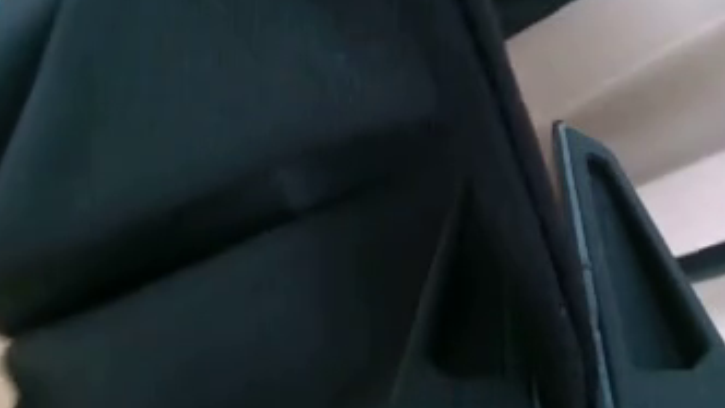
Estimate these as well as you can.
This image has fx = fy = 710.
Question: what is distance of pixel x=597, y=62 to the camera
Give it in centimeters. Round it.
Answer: 68 centimeters

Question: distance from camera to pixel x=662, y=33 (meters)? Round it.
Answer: 0.61 meters

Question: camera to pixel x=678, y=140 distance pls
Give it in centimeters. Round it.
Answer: 64 centimeters

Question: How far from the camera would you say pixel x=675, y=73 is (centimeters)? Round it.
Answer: 62 centimeters

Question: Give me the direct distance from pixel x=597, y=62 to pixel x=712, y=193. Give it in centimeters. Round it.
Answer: 17 centimeters

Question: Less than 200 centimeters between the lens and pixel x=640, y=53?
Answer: Yes

